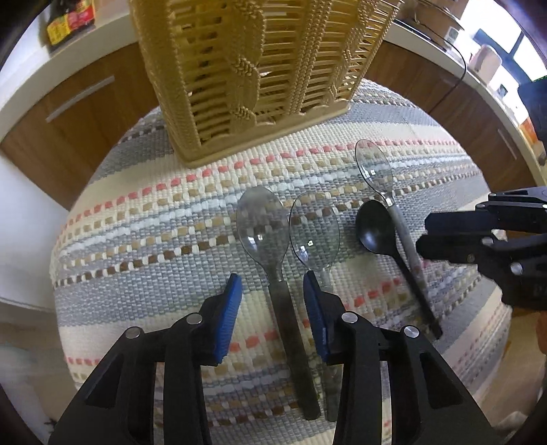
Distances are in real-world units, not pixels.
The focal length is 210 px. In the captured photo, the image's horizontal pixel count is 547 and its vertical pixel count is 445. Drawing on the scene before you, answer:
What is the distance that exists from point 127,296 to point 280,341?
4.30 inches

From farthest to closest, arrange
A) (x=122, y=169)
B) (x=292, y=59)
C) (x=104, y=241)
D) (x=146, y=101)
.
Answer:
(x=146, y=101)
(x=122, y=169)
(x=104, y=241)
(x=292, y=59)

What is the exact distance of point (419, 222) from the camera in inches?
6.28

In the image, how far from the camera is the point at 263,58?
0.092 metres

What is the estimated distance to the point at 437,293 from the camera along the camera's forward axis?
0.457 feet

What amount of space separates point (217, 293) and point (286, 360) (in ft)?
0.203

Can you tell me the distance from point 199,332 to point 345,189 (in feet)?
0.470

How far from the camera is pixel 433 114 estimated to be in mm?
533

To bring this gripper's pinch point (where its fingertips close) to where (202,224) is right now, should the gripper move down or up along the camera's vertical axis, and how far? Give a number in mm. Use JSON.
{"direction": "up", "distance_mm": 37}

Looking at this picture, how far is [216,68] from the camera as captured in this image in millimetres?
86

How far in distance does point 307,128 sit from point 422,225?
0.458 ft

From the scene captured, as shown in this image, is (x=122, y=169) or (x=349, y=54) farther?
(x=122, y=169)

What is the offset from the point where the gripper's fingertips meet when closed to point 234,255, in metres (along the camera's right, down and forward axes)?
(-0.026, -0.017, 0.004)

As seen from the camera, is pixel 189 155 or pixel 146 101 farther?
pixel 146 101

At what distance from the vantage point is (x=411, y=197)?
168 millimetres

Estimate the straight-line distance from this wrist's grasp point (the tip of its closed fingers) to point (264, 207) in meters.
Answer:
0.051

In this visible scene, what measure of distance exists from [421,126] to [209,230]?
299 mm

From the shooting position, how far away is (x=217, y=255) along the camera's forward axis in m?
0.133

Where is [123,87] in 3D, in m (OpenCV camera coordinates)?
(-0.222, -0.208, 0.198)

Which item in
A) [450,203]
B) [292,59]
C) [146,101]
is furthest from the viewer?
[146,101]

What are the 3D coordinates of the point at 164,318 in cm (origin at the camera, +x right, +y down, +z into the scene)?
(-7.1, 5.9, 11.6)

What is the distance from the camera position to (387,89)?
23.2 centimetres

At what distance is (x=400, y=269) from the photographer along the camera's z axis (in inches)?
5.60

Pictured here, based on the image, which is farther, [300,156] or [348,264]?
[300,156]

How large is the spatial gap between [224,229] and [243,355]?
0.276ft

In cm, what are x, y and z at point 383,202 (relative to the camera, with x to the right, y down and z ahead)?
(9.2, -2.1, 16.0)

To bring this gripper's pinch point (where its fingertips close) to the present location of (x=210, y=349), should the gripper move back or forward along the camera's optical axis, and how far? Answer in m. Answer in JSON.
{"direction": "back", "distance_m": 0.063}
